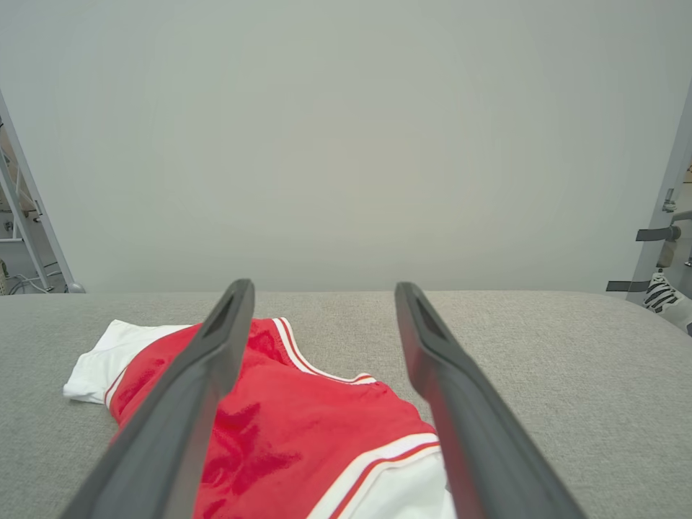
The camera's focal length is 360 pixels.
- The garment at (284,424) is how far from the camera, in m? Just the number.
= 0.214
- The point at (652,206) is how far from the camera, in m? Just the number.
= 0.575
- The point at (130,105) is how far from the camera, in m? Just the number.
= 0.605
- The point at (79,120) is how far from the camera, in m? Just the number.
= 0.628
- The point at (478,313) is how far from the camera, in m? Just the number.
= 0.430
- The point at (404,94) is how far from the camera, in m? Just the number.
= 0.547
